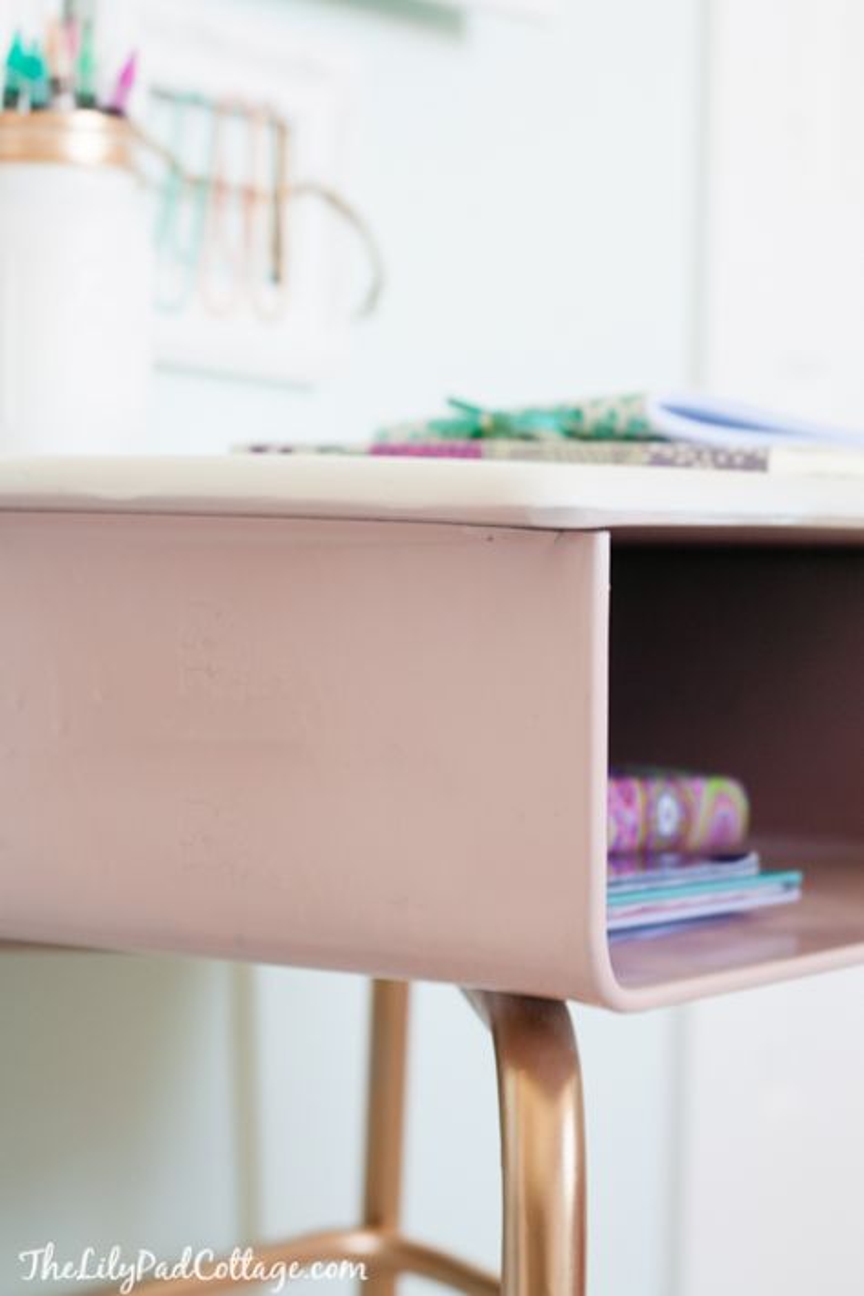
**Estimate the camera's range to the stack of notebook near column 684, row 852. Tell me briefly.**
The stack of notebook near column 684, row 852 is at a depth of 109.0 cm.

